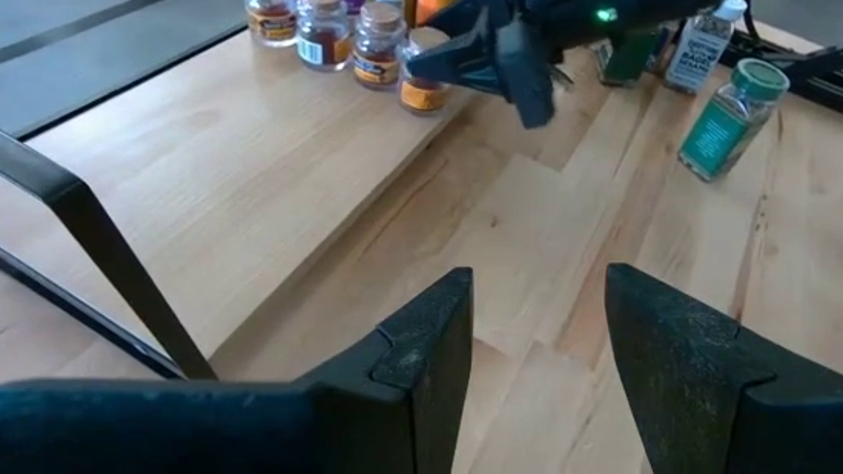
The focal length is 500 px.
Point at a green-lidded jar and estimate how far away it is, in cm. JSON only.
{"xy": [736, 114], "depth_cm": 42.7}
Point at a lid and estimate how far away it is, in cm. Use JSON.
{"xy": [759, 77], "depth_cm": 40.8}
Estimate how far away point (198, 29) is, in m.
1.805
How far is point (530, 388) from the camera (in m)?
0.309
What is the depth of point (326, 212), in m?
0.315
